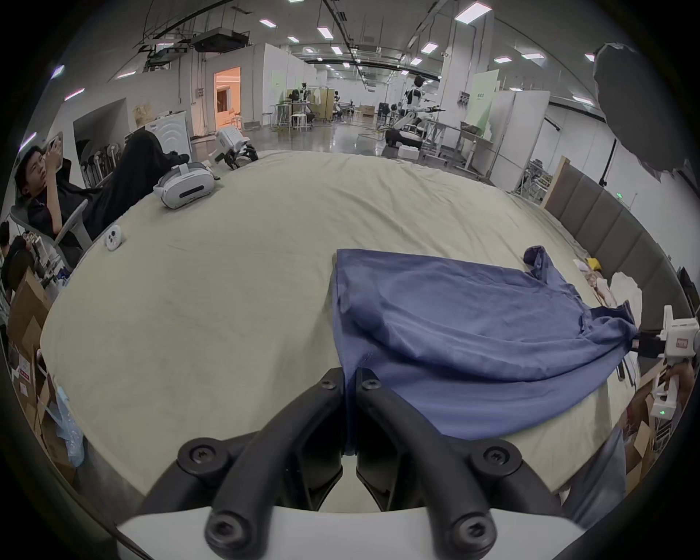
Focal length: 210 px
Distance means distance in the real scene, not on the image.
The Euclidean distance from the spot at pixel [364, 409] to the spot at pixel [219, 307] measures 9.7 in.
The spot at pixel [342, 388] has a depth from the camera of 3.4 in.
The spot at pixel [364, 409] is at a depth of 3.0 in.
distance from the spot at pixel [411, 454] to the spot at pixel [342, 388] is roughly 1.8 in
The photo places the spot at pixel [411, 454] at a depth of 1.9 in.
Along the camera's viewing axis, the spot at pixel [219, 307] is 9.5 in out.
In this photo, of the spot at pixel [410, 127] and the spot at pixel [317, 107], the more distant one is the spot at pixel [317, 107].
